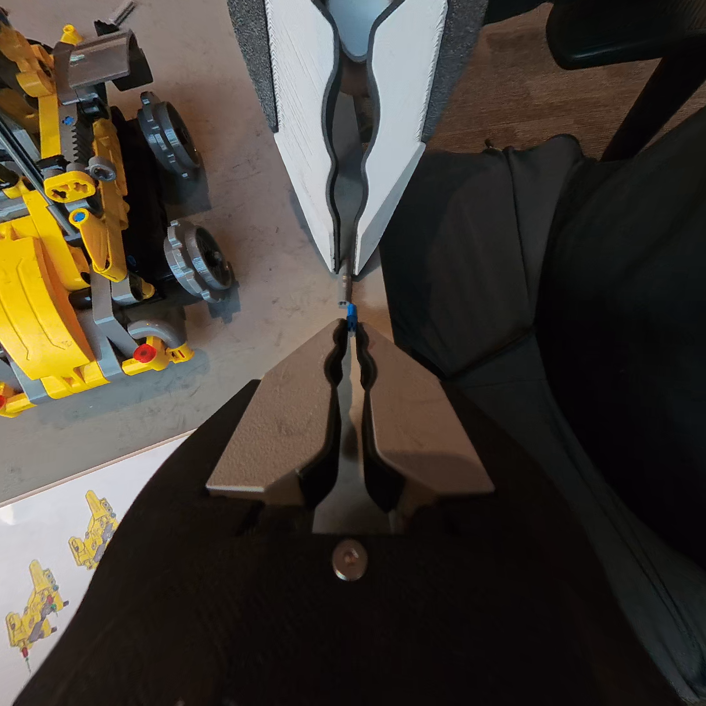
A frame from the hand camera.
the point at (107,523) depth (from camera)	0.135 m
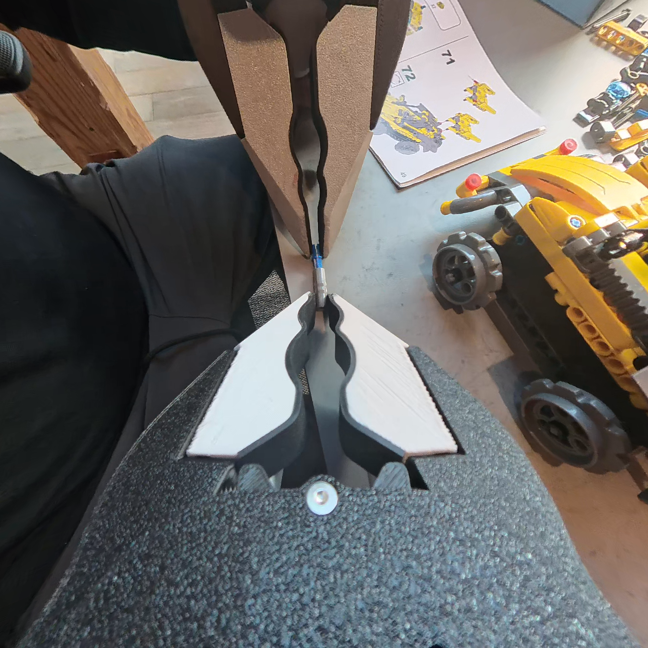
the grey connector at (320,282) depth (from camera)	0.150 m
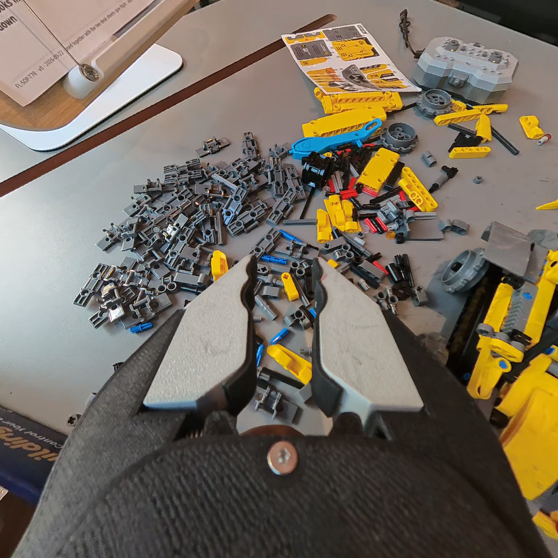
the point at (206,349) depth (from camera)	0.078 m
